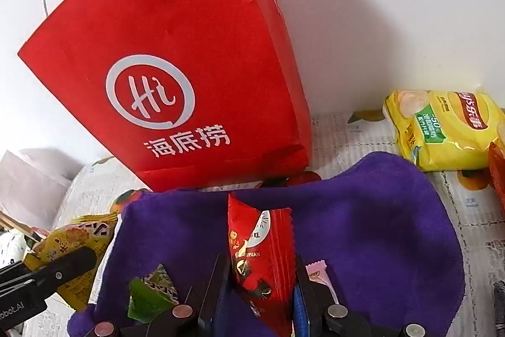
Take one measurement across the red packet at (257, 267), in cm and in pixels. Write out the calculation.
Actual size ≈ 2.5 cm
Endpoints: (232, 268), (294, 266)
Size in pixels = √((294 - 232)² + (268 - 266)²) = 62 px
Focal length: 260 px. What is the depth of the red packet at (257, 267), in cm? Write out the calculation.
Distance from the camera = focal length × actual size / size in pixels = 260 × 2.5 / 62 = 10.5 cm
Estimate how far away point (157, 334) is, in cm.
6.2
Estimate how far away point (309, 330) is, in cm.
7.0
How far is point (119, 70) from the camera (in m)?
0.17
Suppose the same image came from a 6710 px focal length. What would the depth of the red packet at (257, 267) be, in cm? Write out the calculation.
Distance from the camera = focal length × actual size / size in pixels = 6710 × 2.5 / 62 = 270.6 cm
